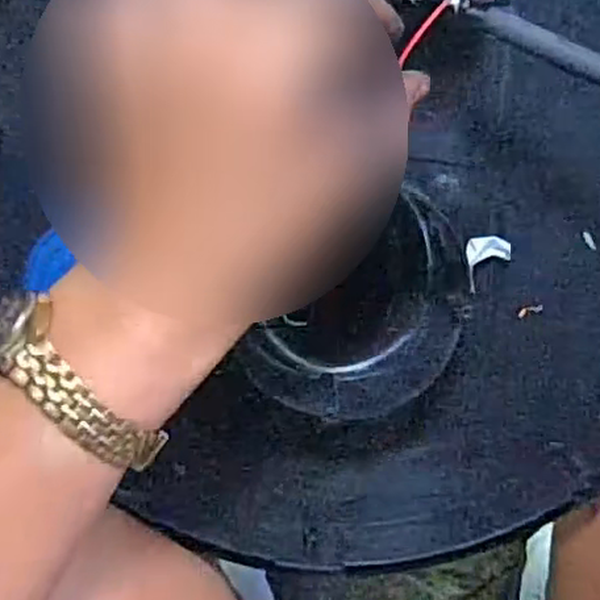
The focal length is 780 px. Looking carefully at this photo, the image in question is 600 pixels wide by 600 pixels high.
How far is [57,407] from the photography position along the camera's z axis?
223mm

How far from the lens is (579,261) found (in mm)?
327

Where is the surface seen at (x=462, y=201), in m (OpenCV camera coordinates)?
(0.072, -0.043, 0.336)

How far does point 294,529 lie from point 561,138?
19.9 cm

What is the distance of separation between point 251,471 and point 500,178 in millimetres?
164

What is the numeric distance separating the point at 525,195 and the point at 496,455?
0.113m

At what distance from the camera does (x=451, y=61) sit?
1.056ft

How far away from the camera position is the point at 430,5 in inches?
11.10

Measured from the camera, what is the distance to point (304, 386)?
348 mm

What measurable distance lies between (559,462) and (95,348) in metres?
0.204

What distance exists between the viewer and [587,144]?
317mm

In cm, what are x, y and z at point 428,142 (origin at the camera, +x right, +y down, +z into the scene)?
(5.7, -6.9, 33.3)

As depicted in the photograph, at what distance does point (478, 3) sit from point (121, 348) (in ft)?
0.584

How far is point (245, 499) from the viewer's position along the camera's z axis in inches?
13.13

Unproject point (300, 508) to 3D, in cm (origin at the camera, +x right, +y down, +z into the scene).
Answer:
(0.2, 8.7, 33.5)

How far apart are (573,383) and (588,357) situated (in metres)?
0.013

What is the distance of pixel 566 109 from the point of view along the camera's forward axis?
31.6 cm

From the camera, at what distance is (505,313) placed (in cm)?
33.9
